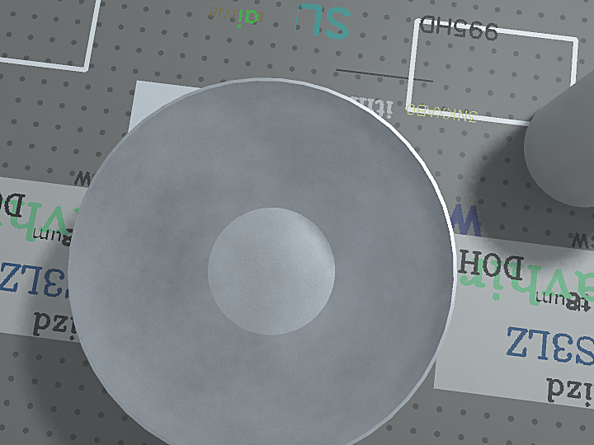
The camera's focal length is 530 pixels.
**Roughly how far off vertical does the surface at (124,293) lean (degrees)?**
29 degrees

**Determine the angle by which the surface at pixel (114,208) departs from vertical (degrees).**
18 degrees

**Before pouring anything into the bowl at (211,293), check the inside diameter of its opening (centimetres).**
15 centimeters

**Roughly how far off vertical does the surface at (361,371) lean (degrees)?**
29 degrees

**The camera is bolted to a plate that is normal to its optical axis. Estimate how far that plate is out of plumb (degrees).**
83 degrees

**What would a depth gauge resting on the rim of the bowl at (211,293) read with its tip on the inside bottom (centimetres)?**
8 centimeters

